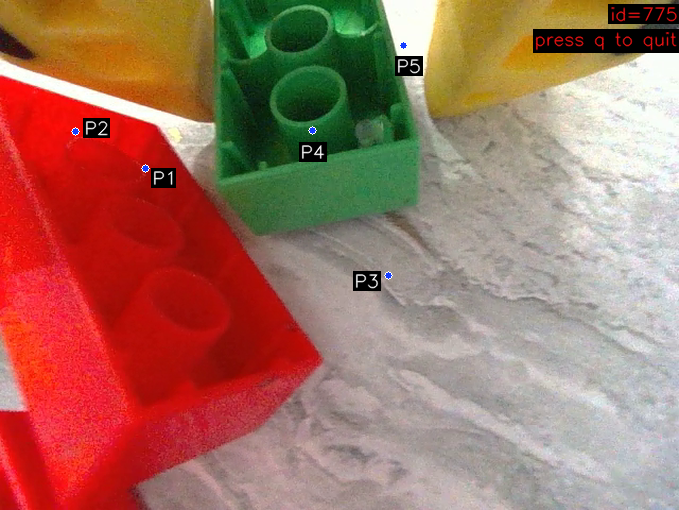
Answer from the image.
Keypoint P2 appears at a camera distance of 7 centimetres.
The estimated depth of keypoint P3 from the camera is 8 centimetres.
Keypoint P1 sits 8 centimetres from the camera.
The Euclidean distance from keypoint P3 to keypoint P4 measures 3 centimetres.
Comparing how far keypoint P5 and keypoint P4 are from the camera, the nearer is keypoint P4.
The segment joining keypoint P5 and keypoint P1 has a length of 7 centimetres.
